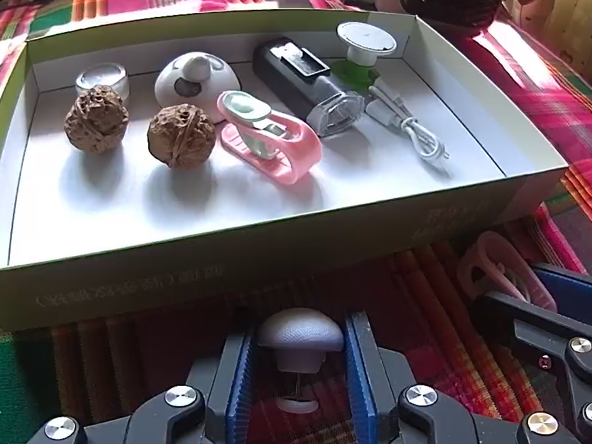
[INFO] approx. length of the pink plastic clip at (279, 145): 0.042 m.
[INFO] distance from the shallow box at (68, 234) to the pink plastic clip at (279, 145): 0.089 m.
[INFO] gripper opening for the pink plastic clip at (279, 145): 0.025 m.
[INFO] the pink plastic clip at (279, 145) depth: 0.154 m.
